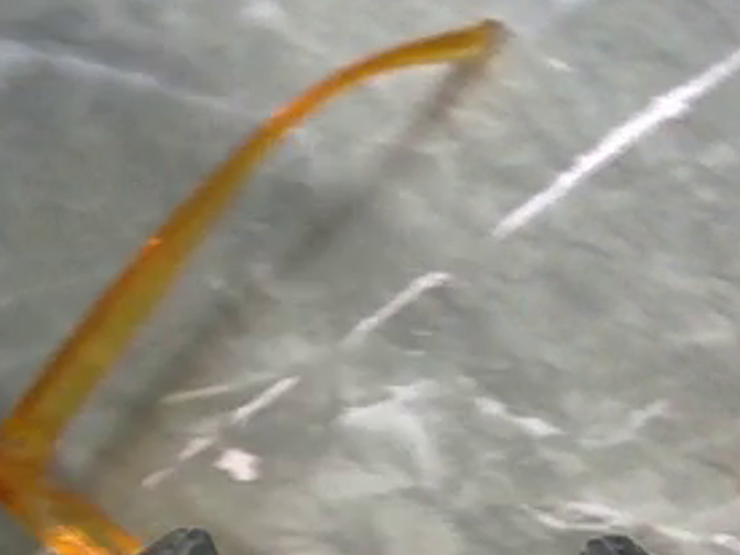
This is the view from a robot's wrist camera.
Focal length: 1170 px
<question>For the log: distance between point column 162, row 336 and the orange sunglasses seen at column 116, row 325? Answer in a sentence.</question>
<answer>Taking depth into account, point column 162, row 336 and the orange sunglasses seen at column 116, row 325 are 0.011 m apart.</answer>
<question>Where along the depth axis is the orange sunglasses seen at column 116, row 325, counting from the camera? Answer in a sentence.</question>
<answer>The distance from the camera to the orange sunglasses seen at column 116, row 325 is 0.271 m.</answer>
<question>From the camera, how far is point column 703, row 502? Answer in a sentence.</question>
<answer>Point column 703, row 502 lies at roughly 0.238 m from the camera.</answer>
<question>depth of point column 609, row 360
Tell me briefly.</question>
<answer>Point column 609, row 360 is at a depth of 0.252 m.</answer>
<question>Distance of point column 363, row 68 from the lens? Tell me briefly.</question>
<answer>Point column 363, row 68 is at a depth of 0.285 m.</answer>
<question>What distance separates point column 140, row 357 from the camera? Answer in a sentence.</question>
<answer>Relative to the camera, point column 140, row 357 sits at a depth of 0.268 m.</answer>
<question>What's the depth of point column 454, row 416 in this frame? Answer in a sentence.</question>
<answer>In this image, the depth of point column 454, row 416 is roughly 0.252 m.</answer>
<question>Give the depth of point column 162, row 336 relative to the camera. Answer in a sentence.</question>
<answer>The camera is separated from point column 162, row 336 by 0.269 m.</answer>
